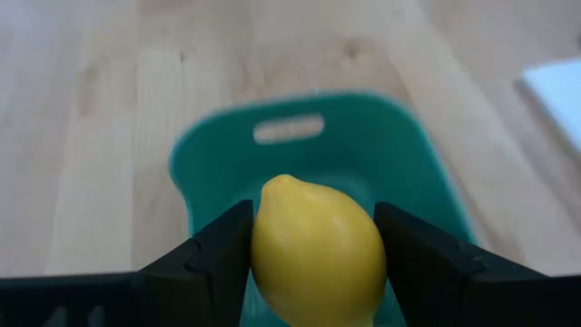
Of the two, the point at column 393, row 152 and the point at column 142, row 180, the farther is the point at column 142, row 180.
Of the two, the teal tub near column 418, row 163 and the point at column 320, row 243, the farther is the teal tub near column 418, row 163.
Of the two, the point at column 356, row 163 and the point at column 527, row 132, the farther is the point at column 527, row 132.
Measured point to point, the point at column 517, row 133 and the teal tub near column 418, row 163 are eleven centimetres apart.
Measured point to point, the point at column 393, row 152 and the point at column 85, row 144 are nineteen centimetres apart.
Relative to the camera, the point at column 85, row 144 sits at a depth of nineteen centimetres.
